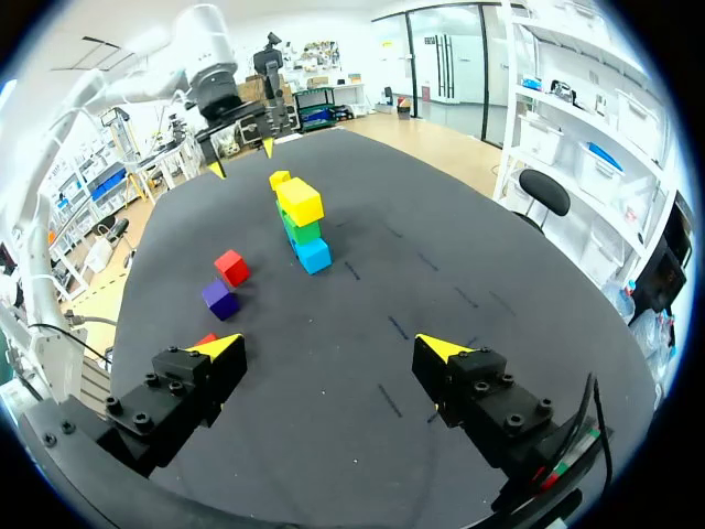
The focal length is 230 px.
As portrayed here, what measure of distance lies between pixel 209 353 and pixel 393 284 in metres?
0.21

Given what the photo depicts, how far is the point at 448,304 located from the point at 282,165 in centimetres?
49.0

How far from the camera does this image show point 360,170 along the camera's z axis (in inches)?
18.17

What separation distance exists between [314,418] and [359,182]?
0.39m

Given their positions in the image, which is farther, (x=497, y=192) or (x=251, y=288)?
(x=497, y=192)

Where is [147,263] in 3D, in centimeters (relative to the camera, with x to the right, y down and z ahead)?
(-36.7, 1.4, 33.8)

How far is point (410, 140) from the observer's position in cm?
269.7

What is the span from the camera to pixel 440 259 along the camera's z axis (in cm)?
26.7

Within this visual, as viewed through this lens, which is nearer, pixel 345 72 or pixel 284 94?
pixel 284 94

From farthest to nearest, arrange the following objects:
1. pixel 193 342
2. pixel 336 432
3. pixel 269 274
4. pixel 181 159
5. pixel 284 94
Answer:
pixel 284 94, pixel 181 159, pixel 269 274, pixel 193 342, pixel 336 432

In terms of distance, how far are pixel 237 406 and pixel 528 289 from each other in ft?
1.12

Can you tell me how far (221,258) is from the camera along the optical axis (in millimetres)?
271

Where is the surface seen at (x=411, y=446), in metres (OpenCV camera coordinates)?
(0.058, 0.149, 0.130)

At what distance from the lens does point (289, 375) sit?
0.19 metres

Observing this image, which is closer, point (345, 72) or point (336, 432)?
point (336, 432)

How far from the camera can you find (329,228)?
334 mm

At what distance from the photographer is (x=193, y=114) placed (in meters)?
2.68

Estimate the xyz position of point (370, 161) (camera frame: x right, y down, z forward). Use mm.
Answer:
(75, -215, 491)

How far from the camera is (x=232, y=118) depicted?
12.50 inches

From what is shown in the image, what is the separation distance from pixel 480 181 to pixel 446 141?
1.16 metres

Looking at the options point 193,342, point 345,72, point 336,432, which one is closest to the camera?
point 336,432

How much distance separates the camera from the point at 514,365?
0.16 m

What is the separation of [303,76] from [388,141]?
226.8 centimetres
